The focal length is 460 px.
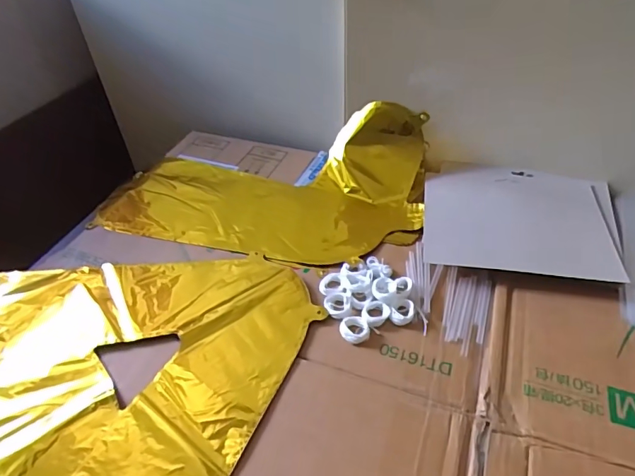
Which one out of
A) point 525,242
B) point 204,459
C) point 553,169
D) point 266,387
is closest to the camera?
point 204,459

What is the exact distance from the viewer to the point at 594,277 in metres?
0.46

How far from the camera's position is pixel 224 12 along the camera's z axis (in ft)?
2.79

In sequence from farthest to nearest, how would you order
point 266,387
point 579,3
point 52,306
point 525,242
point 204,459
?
1. point 579,3
2. point 525,242
3. point 52,306
4. point 266,387
5. point 204,459

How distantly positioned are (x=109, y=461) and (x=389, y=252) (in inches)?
12.79

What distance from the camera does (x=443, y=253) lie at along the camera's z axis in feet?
1.65

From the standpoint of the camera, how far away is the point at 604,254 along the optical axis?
0.47 metres

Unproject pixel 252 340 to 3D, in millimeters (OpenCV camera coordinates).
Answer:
(-59, 94, 420)

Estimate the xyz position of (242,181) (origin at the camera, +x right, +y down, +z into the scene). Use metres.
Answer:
(-0.100, -0.075, 0.615)

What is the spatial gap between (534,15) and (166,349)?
69.9 centimetres

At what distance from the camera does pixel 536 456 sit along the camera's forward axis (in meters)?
0.34

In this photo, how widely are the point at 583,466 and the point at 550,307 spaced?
15.0cm

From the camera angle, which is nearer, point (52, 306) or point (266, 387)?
point (266, 387)

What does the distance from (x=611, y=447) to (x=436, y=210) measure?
28.0 cm

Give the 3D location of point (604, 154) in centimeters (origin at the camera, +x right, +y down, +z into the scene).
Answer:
(37.9, -11.1, 60.9)

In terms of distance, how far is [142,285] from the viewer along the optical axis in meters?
0.47

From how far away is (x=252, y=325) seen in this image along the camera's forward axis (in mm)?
433

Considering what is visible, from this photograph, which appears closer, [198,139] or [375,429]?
[375,429]

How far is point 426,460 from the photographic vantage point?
0.34m

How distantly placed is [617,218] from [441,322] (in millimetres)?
262

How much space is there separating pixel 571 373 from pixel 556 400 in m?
0.03

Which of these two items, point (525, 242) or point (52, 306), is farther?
point (525, 242)

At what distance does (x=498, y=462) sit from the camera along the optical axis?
0.34 metres
